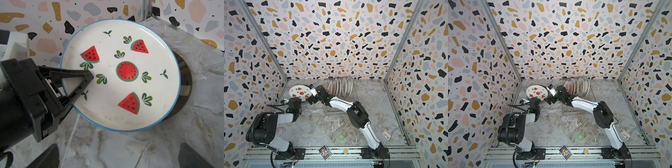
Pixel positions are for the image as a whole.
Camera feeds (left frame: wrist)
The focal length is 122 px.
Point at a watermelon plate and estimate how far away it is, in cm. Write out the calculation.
Position in the image: (121, 74)
Opposite edges: (116, 71), (138, 71)
Apparent span = 138 − 116 = 22 px
Actual span ≈ 4.1 cm
Depth = focal length × actual span / apparent span = 122 × 4.1 / 22 = 22.7 cm
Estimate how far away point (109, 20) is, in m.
0.250
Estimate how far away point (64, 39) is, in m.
0.433
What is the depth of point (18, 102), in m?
0.123
